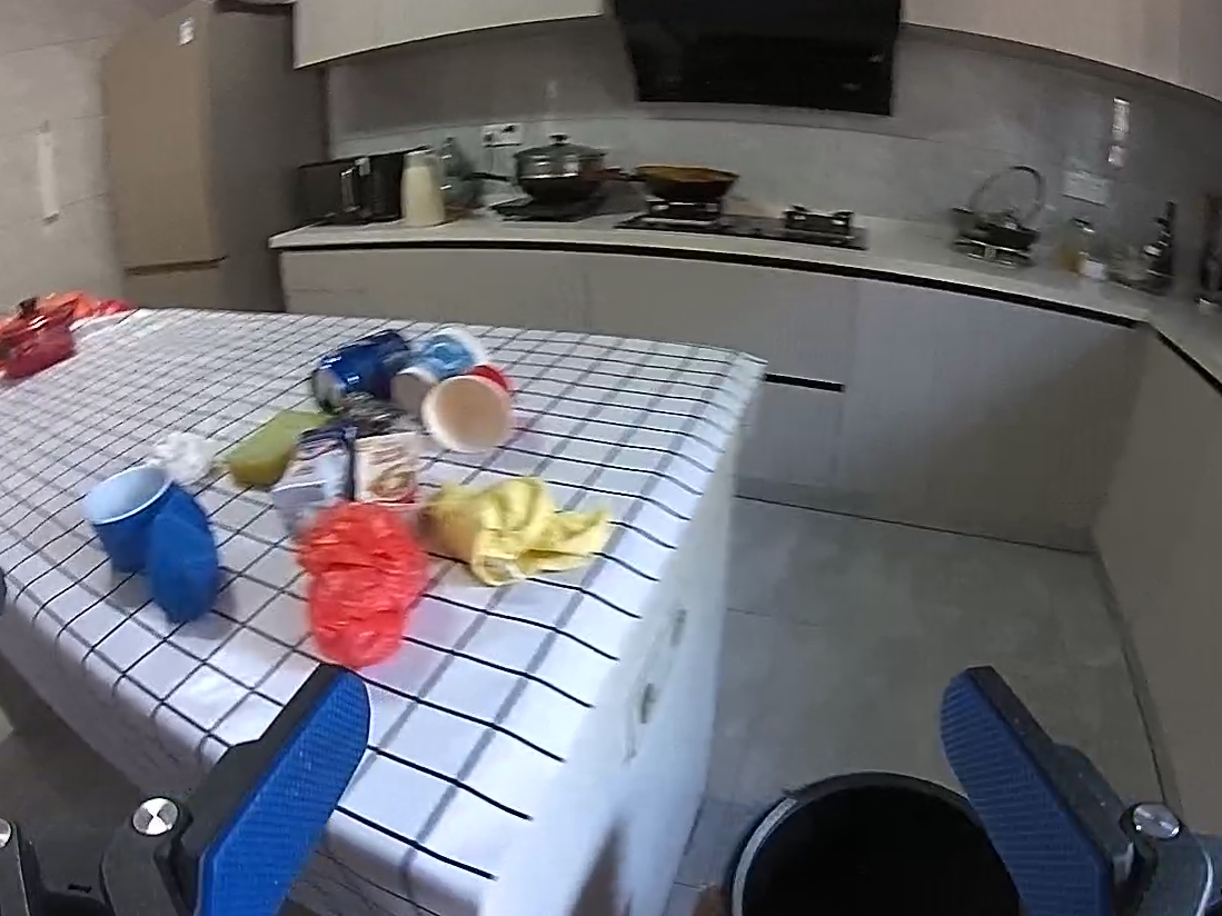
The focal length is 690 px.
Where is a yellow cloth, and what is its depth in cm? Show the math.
Location: (515, 530)
Endpoints: (510, 477), (523, 580)
Size in pixels = √((523 − 510)² + (580 − 477)²) = 104 px
True size ≈ 6.5 cm
Distance from the camera = focal length × true size ÷ size in pixels = 690 × 6.5 ÷ 104 = 43.1 cm
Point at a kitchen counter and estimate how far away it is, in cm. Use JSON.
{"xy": [982, 264], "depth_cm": 173.2}
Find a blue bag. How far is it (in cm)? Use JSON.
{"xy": [184, 560], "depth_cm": 35.4}
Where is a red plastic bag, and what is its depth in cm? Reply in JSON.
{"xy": [359, 575], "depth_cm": 34.5}
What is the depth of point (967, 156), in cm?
189.4
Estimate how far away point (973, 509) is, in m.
1.91
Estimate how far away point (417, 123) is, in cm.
240.2
